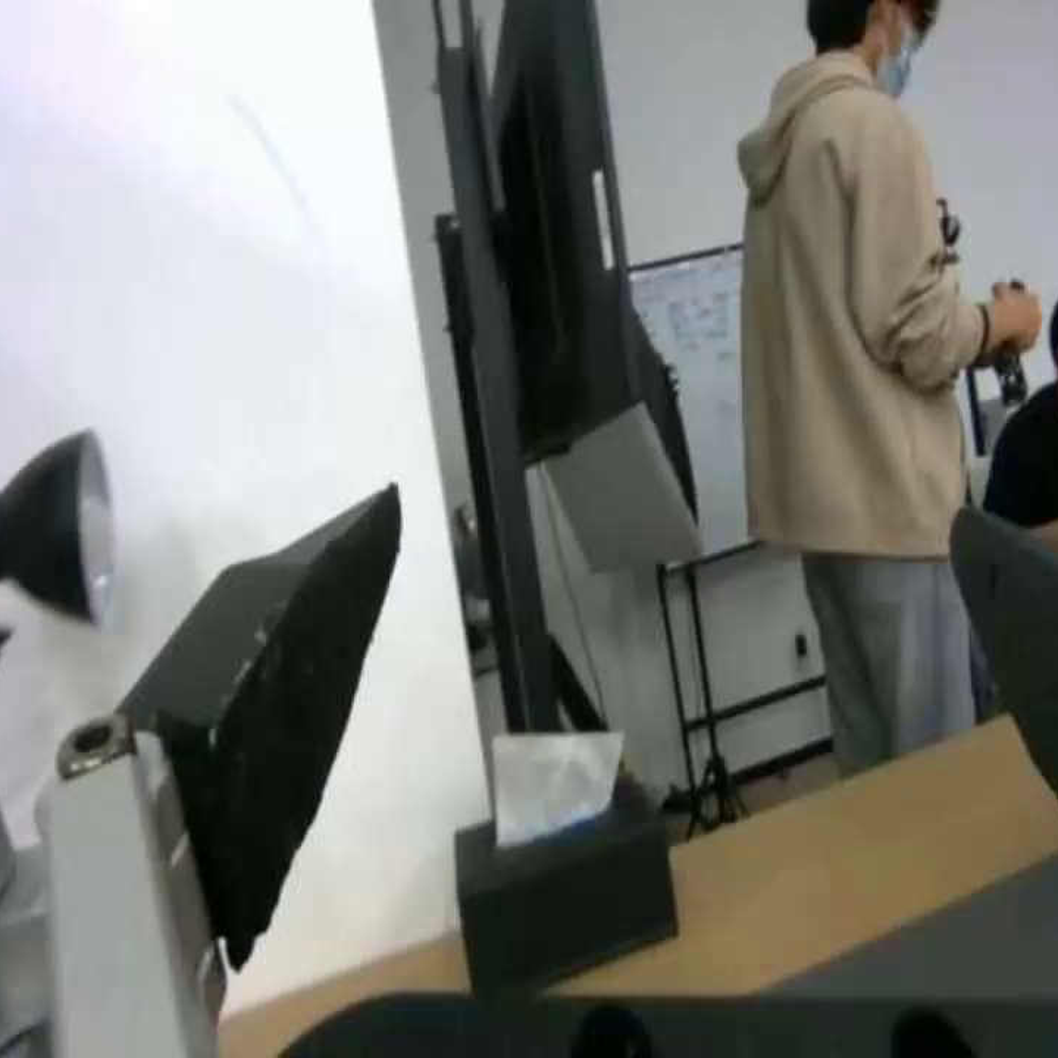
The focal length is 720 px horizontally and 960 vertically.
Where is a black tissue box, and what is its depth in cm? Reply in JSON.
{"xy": [572, 901], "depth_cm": 65.7}
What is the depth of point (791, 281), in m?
1.30
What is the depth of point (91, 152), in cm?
71.5
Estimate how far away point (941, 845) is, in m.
0.72
